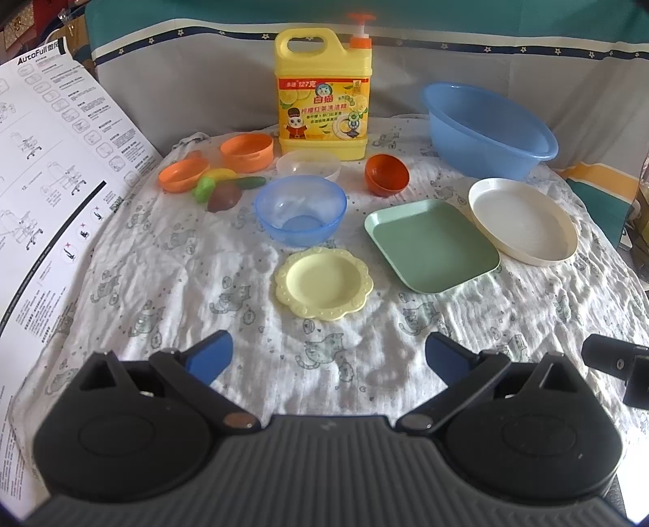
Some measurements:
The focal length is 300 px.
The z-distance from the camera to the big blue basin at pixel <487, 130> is 0.55m.
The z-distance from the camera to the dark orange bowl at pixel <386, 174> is 0.43m.
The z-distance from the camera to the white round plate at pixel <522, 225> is 0.38m.
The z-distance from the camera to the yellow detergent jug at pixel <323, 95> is 0.41m.
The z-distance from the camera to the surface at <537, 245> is 0.35m.
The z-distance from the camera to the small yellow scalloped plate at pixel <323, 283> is 0.31m.
